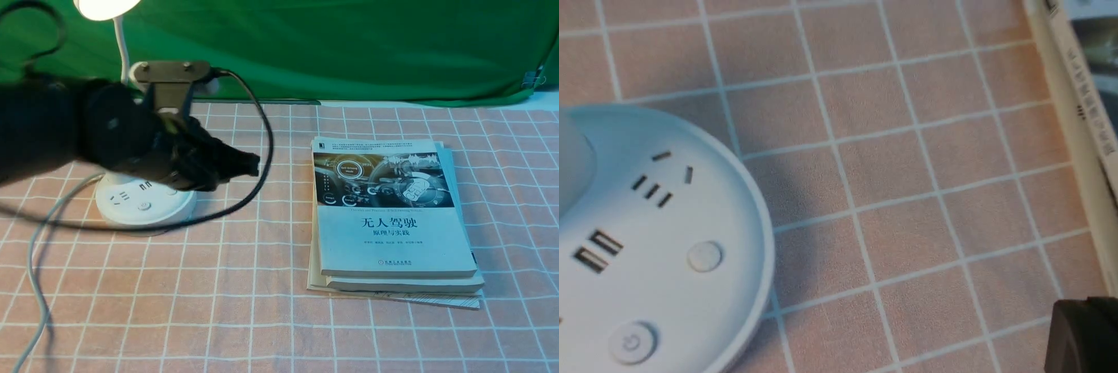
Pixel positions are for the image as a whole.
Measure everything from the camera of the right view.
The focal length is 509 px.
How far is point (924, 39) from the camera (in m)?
0.267
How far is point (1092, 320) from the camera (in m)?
0.104
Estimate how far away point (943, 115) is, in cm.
26.0
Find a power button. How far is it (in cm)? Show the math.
Pixel: (632, 342)
Edges: (622, 326), (642, 360)
Size in pixels = sqrt((642 - 622)^2 + (360 - 326)^2) = 39 px
Actual size: about 1.4 cm
Depth = focal length * actual size / size in pixels = 509 * 1.4 / 39 = 18.3 cm
